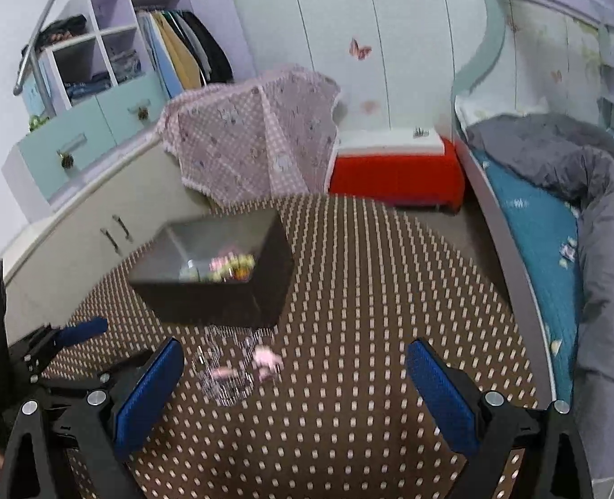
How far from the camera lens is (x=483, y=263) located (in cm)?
108.2

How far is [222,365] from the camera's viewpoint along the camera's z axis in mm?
218

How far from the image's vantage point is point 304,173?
106.0 cm

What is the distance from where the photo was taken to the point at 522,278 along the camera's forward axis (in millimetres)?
571

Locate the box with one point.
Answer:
(223, 280)

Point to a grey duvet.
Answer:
(602, 222)

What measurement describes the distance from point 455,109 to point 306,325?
1.490 meters

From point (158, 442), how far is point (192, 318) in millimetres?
125

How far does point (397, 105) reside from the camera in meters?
1.371

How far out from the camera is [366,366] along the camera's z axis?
0.195 m

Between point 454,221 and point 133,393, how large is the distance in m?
1.530

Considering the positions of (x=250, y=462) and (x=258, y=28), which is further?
(x=258, y=28)

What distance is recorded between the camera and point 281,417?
17.5cm

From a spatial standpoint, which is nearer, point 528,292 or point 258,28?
point 528,292

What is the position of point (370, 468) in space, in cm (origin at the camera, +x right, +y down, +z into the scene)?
(4.3, 14.0, 13.5)

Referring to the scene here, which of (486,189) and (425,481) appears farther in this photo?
(486,189)

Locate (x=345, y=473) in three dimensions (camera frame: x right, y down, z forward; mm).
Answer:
(27, 143, 135)

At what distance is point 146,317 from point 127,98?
1051mm

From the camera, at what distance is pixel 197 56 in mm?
1091
